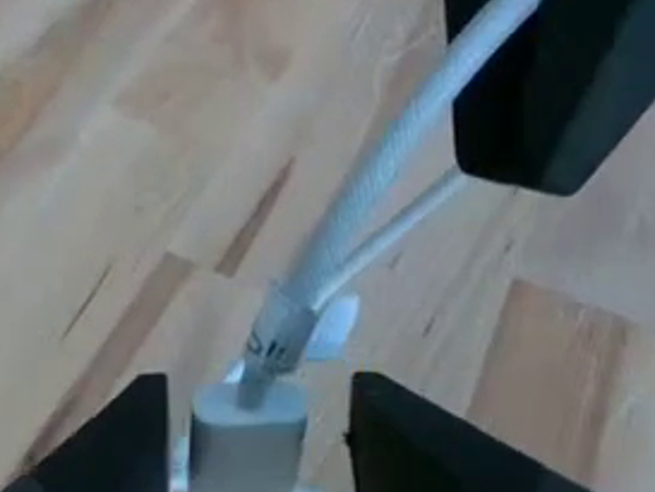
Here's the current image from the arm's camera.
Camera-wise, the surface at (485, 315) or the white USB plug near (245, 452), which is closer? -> white USB plug near (245, 452)
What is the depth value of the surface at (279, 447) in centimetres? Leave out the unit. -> 9.8
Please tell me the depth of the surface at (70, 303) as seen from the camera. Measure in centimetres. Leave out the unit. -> 19.4
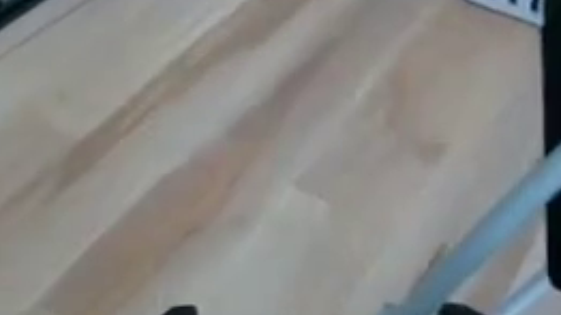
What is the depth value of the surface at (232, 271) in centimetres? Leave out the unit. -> 23.4
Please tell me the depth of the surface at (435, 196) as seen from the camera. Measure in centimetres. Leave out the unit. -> 25.6
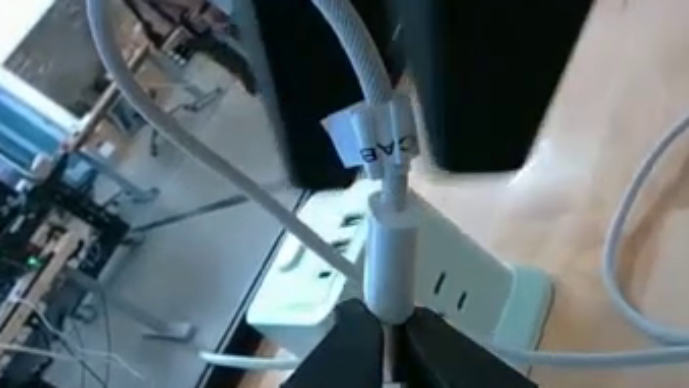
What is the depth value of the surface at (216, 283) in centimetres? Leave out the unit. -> 318.6
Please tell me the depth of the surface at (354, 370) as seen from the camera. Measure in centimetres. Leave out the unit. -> 7.7
